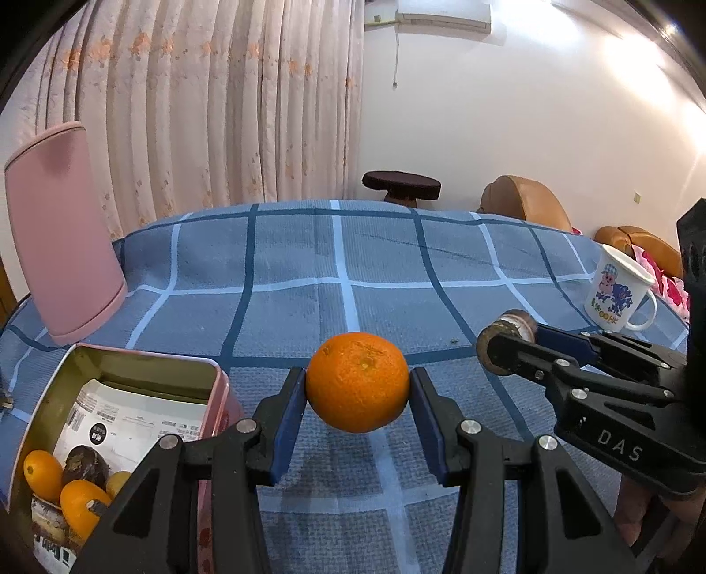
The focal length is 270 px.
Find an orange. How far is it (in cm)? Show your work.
Location: (356, 375)
Opposite edges: (306, 382), (409, 382)
Span in pixels = 409 - 306 = 103 px
Actual span: about 4.3 cm
Depth = focal length * actual span / span in pixels = 270 * 4.3 / 103 = 11.3 cm
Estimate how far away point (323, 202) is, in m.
0.34
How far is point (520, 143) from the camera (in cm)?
178.1
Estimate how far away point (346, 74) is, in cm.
160.1
